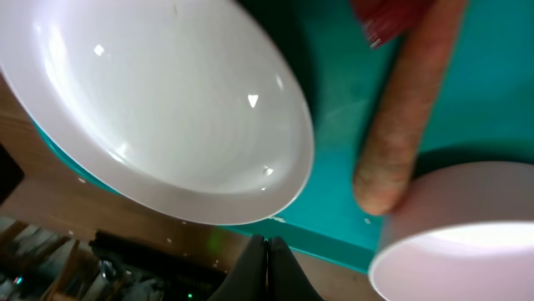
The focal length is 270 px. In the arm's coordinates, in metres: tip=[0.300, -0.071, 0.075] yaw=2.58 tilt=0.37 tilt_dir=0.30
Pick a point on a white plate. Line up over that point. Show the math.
White plate: pixel (153, 83)
Where the gripper would land: (298, 130)
Error right in the picture ≈ -0.090 m
Error up in the picture ≈ 0.011 m
Picture right, in the arm's axes = (cos(yaw), sin(yaw)) = (cos(2.58), sin(2.58)) = (-0.846, 0.533)
Picture up, in the arm's axes = (-sin(yaw), cos(yaw)) = (-0.533, -0.846)
Move = error right × picture right + error up × picture up = -0.090 × (-0.846, 0.533) + 0.011 × (-0.533, -0.846) = (0.070, -0.057) m
Goal = tip + move = (0.300, -0.071) + (0.070, -0.057) = (0.370, -0.128) m
Length of the move = √(0.070² + (-0.057)²) = 0.090 m
Lined up to begin with (within 0.02 m)? 0.090 ≥ 0.02, so no
